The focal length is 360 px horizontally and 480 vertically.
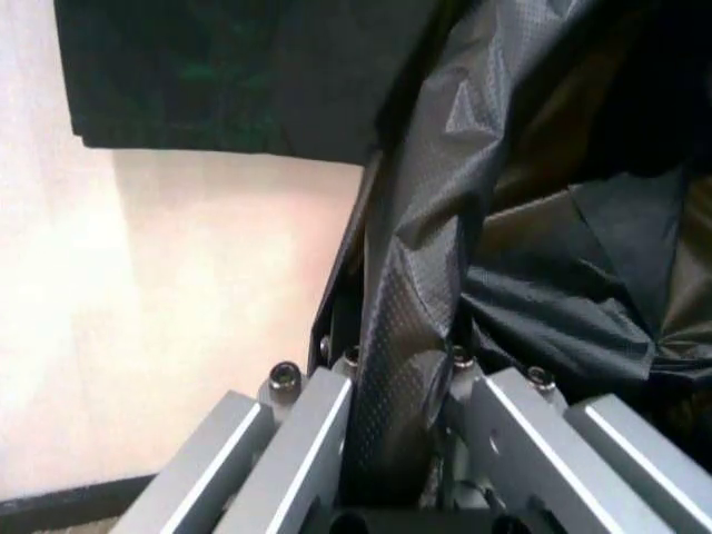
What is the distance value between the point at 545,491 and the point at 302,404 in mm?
50

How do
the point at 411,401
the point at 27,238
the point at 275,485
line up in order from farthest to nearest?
the point at 27,238 > the point at 411,401 > the point at 275,485

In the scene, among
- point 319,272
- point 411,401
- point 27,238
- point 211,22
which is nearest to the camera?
point 411,401

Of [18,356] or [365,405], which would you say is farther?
[18,356]

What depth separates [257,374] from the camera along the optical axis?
1.416 feet

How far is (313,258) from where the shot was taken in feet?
1.231

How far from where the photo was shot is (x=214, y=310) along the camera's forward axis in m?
0.371

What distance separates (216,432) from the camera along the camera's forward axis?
74mm

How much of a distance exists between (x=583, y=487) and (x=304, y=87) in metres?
0.244

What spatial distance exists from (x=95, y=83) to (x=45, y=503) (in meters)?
0.419

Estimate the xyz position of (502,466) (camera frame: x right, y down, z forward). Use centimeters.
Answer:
(3.3, 3.3, 7.9)

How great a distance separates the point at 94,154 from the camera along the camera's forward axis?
273mm

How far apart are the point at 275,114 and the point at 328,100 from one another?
4.0 cm

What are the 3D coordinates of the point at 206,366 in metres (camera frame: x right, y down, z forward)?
(-0.165, 0.082, 0.402)

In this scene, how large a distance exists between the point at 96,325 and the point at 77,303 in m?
0.024

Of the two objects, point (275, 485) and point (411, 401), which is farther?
point (411, 401)

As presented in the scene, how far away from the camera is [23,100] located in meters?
0.241

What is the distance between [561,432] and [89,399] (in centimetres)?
44.9

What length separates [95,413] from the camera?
387mm

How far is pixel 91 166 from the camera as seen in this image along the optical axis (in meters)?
0.275

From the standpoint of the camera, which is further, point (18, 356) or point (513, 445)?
point (18, 356)

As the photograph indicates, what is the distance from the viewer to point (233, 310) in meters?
0.378

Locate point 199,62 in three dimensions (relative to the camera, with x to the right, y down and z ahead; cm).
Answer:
(-9.7, -9.8, 22.6)
